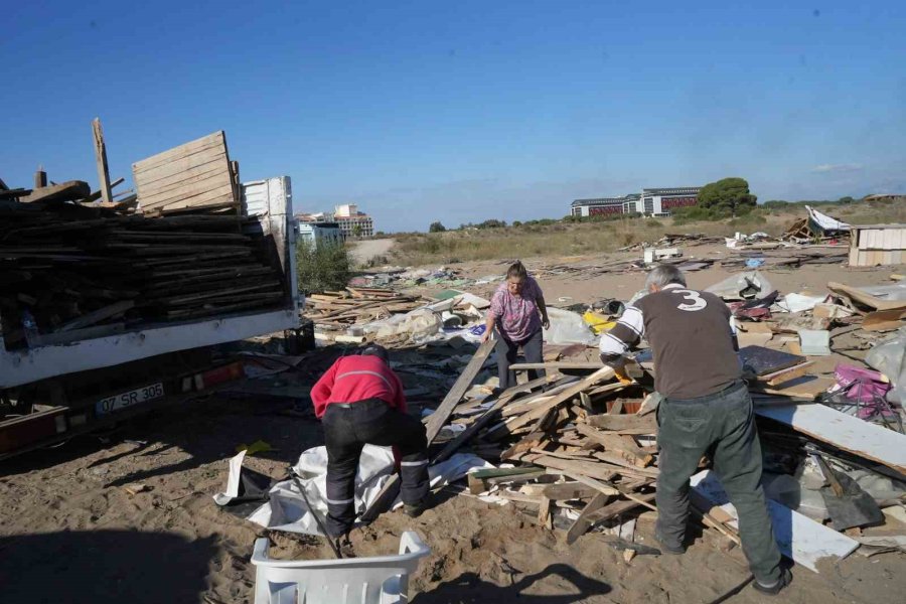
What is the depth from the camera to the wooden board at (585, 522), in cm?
409.8
